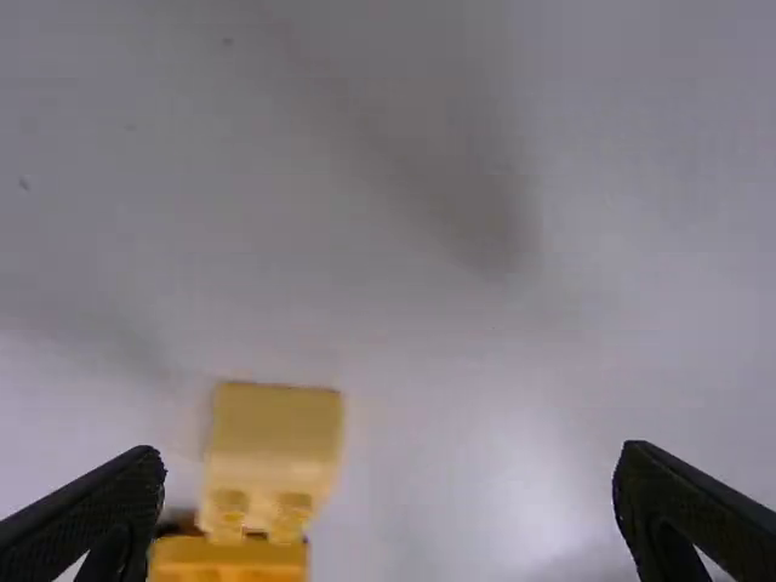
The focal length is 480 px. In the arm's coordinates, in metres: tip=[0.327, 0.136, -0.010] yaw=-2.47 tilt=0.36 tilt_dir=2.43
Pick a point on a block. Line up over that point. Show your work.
Block: at (274, 444)
Spot straight below the gripper: (383, 352)
Offset right in the image ≈ -0.027 m
Offset up in the image ≈ -0.015 m
Image right, in the arm's axes = (cos(yaw), sin(yaw)) = (cos(-2.47), sin(-2.47)) = (-0.783, -0.622)
Image up, in the arm's axes = (-sin(yaw), cos(yaw)) = (0.622, -0.783)
Move = offset right × image right + offset up × image up = -0.027 × (-0.783, -0.622) + (-0.015) × (0.622, -0.783) = (0.012, 0.029) m
Target = tip + move = (0.327, 0.136) + (0.012, 0.029) = (0.339, 0.165) m
Distance to move = √(0.012² + 0.029²) = 0.031 m
Lined up already (within 0.02 m)? 0.031 ≥ 0.02, so no
